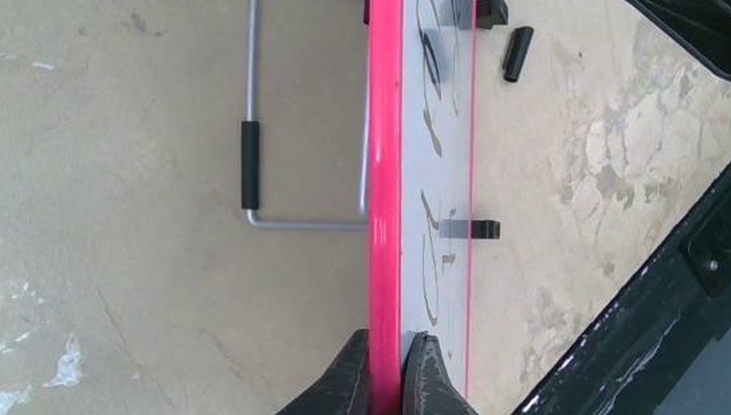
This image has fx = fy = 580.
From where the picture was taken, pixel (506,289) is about 17.1in away.
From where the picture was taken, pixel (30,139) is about 12.5in away.
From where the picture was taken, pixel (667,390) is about 19.6in away.
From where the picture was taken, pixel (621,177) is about 18.8in away.
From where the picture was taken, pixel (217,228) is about 13.9in away.
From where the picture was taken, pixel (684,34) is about 8.8in away.
